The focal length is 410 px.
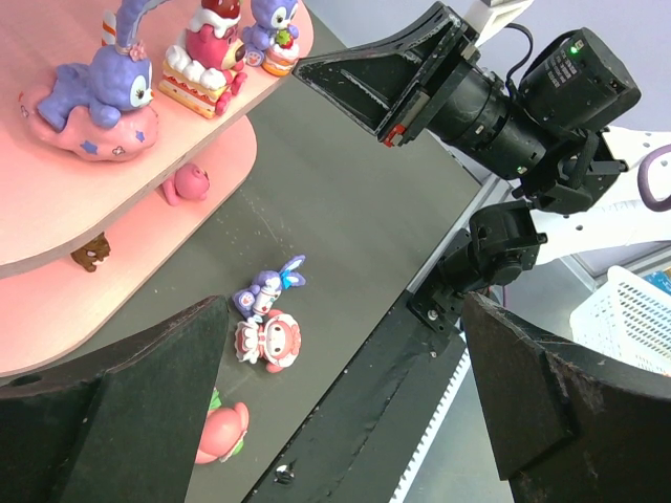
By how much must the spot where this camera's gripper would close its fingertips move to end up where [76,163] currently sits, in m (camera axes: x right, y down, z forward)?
(-0.139, -0.065, 0.061)

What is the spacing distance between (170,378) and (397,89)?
10.82 inches

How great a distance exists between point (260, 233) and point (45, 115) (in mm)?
292

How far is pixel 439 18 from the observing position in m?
0.280

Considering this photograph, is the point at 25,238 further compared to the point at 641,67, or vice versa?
the point at 641,67

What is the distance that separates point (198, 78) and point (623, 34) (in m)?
0.618

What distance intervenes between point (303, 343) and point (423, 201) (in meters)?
0.322

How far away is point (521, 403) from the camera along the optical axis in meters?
0.098

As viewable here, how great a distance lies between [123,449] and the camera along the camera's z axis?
0.269 ft

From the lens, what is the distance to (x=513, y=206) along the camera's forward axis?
1.596 feet

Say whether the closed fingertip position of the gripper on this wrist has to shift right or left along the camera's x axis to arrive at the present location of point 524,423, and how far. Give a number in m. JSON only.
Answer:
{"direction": "right", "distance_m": 0.043}

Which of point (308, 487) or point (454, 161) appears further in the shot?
point (454, 161)

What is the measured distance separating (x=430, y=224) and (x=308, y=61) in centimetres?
37.5

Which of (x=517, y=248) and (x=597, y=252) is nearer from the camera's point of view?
(x=517, y=248)

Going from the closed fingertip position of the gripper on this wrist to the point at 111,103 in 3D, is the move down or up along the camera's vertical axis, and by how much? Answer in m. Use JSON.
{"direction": "up", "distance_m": 0.089}

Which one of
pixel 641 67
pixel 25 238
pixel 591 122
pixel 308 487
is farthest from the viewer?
pixel 641 67

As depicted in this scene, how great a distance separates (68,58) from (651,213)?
0.518 metres

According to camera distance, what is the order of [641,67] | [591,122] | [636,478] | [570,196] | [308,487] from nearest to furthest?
[636,478], [591,122], [570,196], [308,487], [641,67]

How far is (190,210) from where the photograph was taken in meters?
0.417

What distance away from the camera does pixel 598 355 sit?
9.0 centimetres

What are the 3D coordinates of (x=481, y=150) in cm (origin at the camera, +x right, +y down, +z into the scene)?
(11.5, -8.4, 33.4)

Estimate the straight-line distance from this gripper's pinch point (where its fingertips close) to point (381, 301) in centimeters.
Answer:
37.5

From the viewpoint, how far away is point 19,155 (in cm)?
19.9

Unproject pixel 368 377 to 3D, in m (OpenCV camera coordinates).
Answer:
(0.031, 0.140, 0.458)

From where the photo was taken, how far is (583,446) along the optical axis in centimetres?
7.3

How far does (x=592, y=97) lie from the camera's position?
281 mm

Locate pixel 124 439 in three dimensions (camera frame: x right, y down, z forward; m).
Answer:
(-0.044, 0.038, 0.083)
